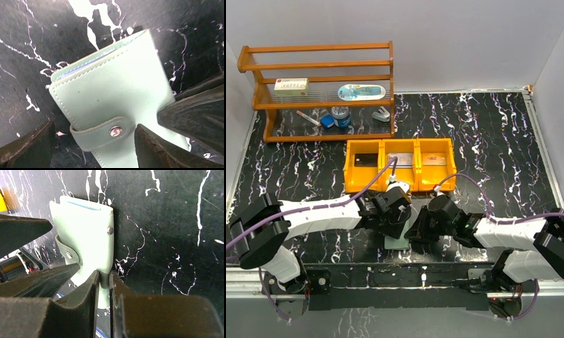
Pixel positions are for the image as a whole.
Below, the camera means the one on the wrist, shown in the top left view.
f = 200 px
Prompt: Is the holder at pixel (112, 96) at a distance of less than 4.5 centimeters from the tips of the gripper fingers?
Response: yes

